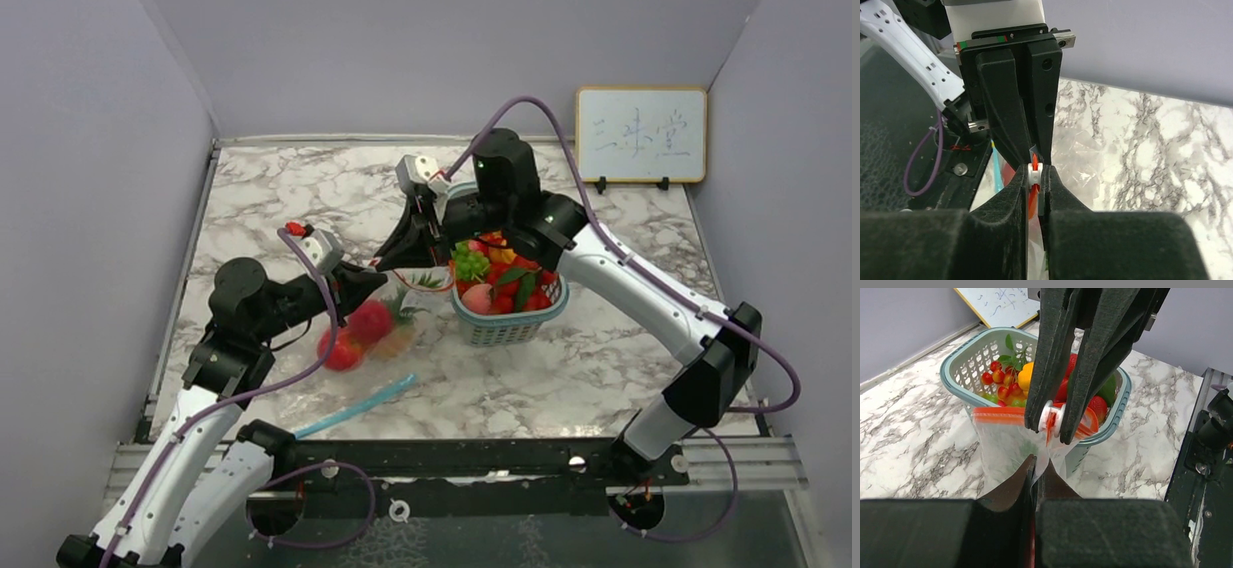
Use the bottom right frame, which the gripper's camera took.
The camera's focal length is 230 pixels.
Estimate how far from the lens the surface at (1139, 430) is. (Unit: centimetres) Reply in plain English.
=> The surface at (1139, 430) sits about 54.1 centimetres away.
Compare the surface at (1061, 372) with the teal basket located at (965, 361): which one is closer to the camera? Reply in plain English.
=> Going with the surface at (1061, 372).
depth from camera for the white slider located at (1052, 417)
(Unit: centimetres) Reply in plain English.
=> It's about 10.3 centimetres away.
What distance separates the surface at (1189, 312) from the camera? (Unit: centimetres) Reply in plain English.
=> About 63.4 centimetres from the camera.
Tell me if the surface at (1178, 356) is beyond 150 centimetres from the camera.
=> No.
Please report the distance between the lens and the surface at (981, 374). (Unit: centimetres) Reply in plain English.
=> Depth: 45.7 centimetres.
